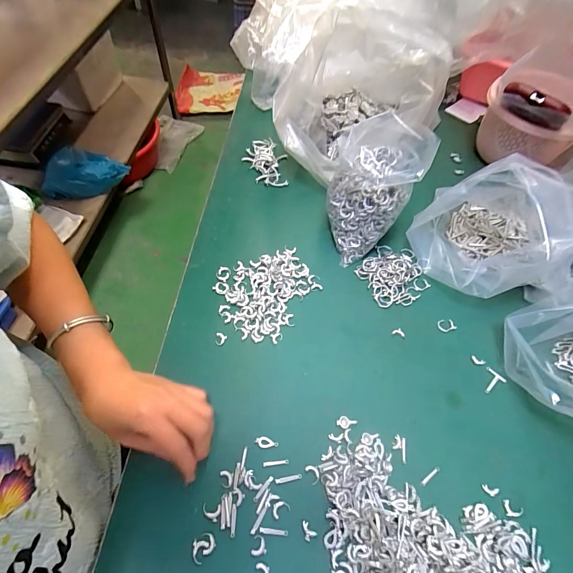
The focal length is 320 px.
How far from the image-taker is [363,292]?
40.3cm

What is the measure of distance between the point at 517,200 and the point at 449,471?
1.197 feet

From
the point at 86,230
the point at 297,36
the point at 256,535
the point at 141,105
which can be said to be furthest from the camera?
the point at 141,105

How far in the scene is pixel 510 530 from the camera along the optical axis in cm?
28.2

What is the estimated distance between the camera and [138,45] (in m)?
1.925

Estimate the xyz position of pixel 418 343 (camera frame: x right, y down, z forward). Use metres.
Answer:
(0.146, 0.067, 0.376)

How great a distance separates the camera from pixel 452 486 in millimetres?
299

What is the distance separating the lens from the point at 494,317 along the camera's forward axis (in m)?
0.401

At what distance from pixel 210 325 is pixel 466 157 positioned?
494 mm

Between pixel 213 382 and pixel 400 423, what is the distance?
0.191 meters

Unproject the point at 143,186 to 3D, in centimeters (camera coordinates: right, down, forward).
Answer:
(-64.7, -44.0, 143.0)

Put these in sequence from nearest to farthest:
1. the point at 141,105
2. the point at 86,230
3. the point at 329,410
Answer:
the point at 329,410 → the point at 86,230 → the point at 141,105

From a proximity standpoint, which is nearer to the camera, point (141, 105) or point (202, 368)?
point (202, 368)

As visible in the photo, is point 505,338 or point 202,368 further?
point 505,338

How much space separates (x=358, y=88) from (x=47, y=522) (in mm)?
670

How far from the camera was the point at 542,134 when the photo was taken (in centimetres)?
47.2

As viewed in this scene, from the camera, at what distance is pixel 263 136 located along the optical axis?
536 mm

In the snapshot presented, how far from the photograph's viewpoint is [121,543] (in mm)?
238

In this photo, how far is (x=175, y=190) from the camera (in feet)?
4.862

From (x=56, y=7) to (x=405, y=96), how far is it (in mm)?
1339

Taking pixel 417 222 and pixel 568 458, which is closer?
pixel 568 458

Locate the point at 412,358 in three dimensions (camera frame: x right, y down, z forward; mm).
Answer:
(136, 81, 366)

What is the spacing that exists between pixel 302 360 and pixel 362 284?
0.415ft
